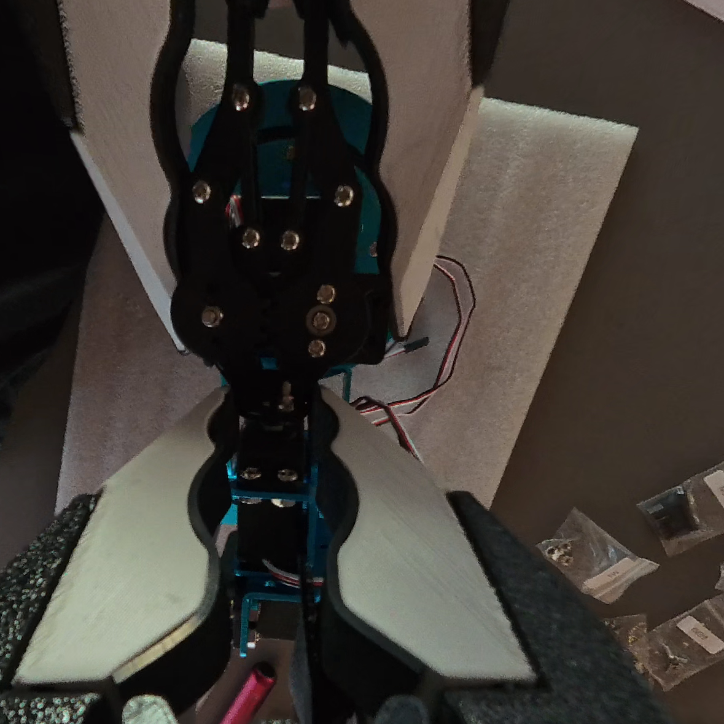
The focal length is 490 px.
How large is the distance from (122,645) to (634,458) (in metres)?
0.319

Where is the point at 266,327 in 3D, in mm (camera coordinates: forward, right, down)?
(135, -27, -8)

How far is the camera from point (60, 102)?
0.375 feet

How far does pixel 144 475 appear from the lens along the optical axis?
0.089 meters

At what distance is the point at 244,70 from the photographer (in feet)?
0.418

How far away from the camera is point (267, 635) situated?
140 mm

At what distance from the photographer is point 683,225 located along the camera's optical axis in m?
0.305

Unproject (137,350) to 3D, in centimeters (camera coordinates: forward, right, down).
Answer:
(30.4, -14.6, -0.6)

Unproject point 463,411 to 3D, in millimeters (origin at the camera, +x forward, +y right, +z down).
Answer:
(309, 58, 34)

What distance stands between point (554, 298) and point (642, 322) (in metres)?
0.049

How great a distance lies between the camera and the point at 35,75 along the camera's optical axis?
0.229 meters

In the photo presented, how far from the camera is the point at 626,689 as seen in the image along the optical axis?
6.2 cm

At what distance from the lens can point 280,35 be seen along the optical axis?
296mm

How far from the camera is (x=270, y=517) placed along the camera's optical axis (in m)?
0.137

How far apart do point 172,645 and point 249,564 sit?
0.083m
